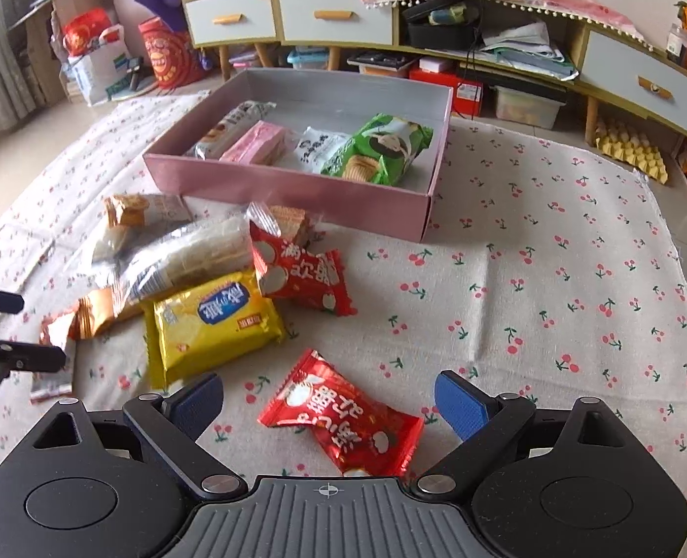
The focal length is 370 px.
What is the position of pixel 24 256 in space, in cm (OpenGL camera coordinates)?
(-34.5, 2.8, -28.8)

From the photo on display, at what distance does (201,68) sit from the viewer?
1.310m

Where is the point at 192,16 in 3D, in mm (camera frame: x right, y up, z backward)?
(-536, 961, -1005)

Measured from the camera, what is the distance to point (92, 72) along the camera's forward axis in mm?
1267

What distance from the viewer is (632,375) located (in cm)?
18.6

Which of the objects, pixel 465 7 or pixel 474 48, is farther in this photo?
pixel 474 48

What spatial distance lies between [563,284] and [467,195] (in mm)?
113

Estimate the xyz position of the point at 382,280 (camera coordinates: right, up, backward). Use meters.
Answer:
(0.026, -0.001, -0.247)

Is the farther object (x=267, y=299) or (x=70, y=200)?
(x=70, y=200)

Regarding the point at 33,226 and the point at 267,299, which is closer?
the point at 267,299

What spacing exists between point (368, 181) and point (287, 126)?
0.558 ft

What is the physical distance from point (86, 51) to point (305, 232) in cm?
182.0

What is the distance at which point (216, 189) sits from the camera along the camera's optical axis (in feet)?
0.949

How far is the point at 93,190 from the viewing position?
34.2 cm

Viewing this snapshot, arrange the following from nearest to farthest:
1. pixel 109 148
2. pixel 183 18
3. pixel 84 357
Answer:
pixel 84 357 → pixel 109 148 → pixel 183 18

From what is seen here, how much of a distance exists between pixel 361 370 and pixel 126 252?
0.190 m

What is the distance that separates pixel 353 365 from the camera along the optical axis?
0.688 ft

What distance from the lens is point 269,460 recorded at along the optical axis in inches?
6.93

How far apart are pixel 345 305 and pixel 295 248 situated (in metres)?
0.049

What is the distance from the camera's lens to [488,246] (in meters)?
0.260

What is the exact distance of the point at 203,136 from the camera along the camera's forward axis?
1.142 feet

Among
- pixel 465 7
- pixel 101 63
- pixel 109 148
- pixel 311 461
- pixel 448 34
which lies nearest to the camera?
pixel 311 461

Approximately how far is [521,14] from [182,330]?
1149 millimetres
